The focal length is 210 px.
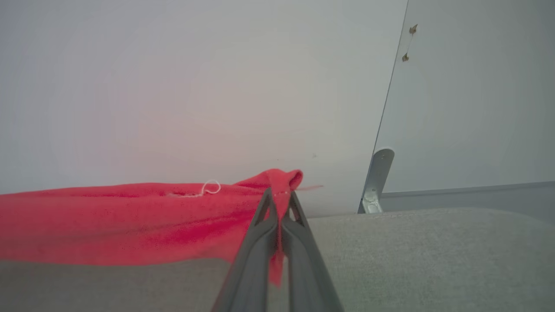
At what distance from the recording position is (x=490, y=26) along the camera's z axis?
11.10 inches

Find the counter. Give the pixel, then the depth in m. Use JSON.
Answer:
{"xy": [433, 260], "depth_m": 0.219}

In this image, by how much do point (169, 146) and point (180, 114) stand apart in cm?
6.4

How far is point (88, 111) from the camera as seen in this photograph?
284mm

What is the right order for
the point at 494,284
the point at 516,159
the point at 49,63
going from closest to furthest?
1. the point at 494,284
2. the point at 49,63
3. the point at 516,159

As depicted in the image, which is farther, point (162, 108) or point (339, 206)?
point (339, 206)

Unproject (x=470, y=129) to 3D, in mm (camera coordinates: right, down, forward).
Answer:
(370, -50, 397)

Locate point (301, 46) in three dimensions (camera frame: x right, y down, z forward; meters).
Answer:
(0.029, -0.128, 0.251)

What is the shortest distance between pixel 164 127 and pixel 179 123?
0.081 feet

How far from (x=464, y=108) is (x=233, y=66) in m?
0.397

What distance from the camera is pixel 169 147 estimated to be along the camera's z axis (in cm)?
33.2

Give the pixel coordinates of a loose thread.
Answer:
(210, 189)

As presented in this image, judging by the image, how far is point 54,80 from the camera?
26.5 centimetres

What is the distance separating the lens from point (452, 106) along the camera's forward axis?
363 millimetres

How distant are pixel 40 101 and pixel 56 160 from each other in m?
0.106

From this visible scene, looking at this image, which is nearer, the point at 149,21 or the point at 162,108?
the point at 149,21

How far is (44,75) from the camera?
0.864 feet

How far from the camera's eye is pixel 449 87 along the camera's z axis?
1.117ft

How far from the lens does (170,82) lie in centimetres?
26.5
